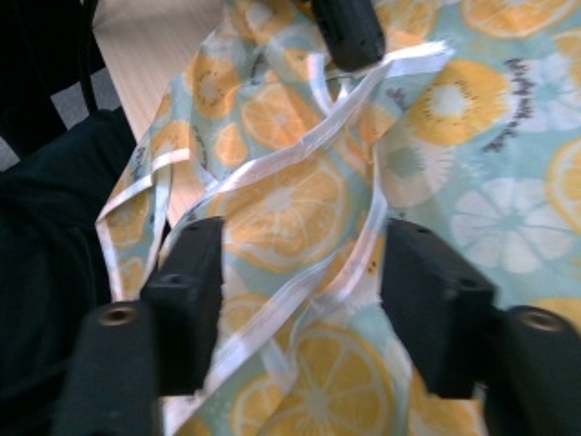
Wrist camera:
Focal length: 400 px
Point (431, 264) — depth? 3.2 in.
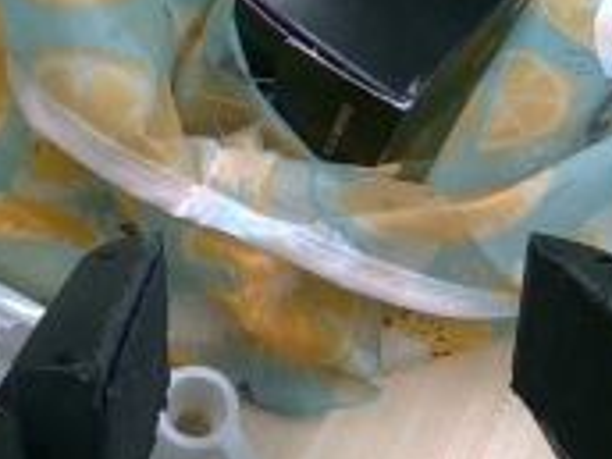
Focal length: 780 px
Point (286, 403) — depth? 7.4 in.
